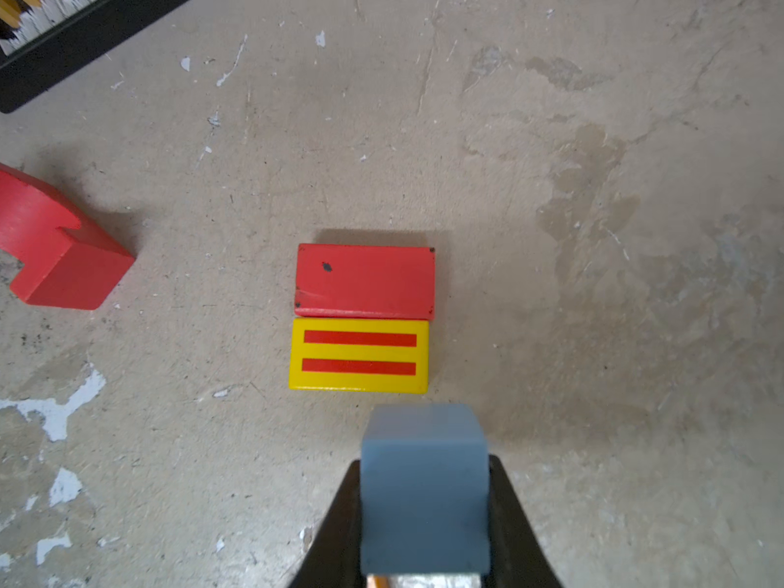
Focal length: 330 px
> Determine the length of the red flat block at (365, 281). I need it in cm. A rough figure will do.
approximately 6 centimetres
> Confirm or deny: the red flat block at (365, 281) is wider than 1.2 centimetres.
yep
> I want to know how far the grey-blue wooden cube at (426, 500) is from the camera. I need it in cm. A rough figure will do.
approximately 8 centimetres
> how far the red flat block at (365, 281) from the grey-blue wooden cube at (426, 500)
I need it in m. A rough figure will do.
approximately 0.08 metres
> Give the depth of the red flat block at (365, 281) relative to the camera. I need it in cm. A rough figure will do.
approximately 14 centimetres
